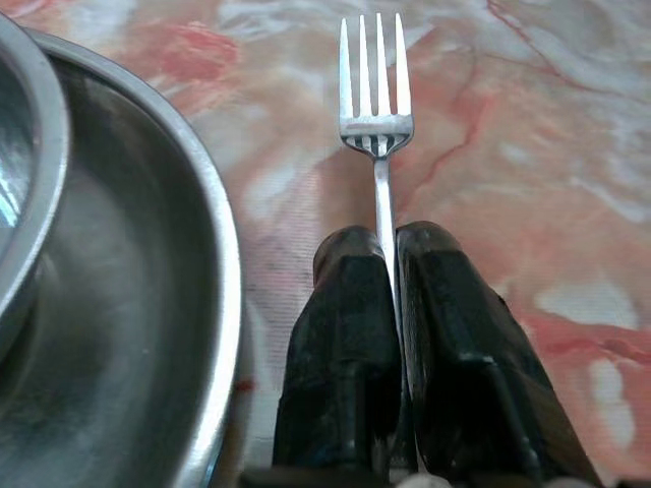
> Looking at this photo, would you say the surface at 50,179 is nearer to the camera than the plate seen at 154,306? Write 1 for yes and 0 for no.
1
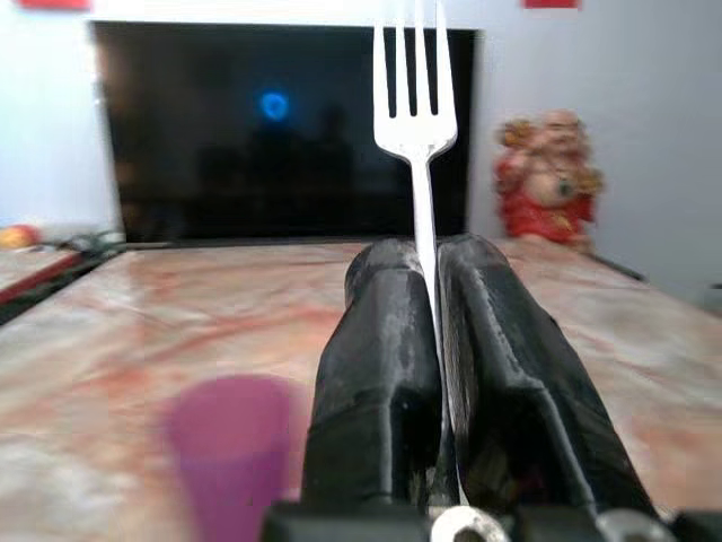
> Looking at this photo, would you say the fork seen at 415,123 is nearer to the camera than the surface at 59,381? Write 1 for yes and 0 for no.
1
